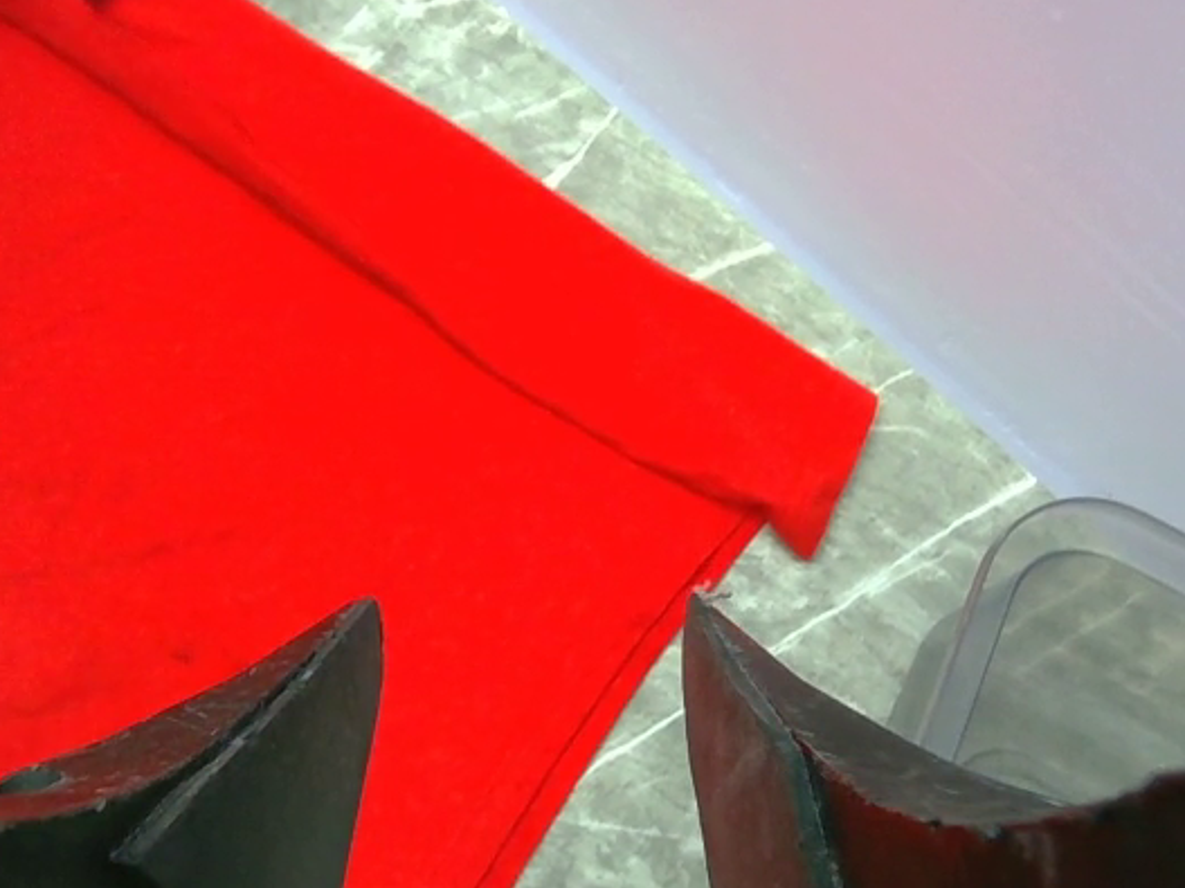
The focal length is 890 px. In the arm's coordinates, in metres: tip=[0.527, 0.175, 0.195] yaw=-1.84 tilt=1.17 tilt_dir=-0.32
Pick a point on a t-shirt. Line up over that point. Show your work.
T-shirt: at (163, 318)
Spot straight below the gripper: (486, 706)
Gap right in the picture: about -0.130 m
Gap up in the picture: about 0.146 m
Picture right, in the arm's axes = (cos(yaw), sin(yaw)) = (cos(-1.84), sin(-1.84)) = (-0.266, -0.964)
Picture up, in the arm's axes = (-sin(yaw), cos(yaw)) = (0.964, -0.266)
Move = gap right * picture right + gap up * picture up = -0.130 * (-0.266, -0.964) + 0.146 * (0.964, -0.266) = (0.175, 0.086) m
Target = tip + move = (0.527, 0.175) + (0.175, 0.086) = (0.702, 0.261) m
Length of the move = sqrt(0.175^2 + 0.086^2) = 0.195 m
Lined up before the move (within 0.02 m)? 0.195 >= 0.02, so no
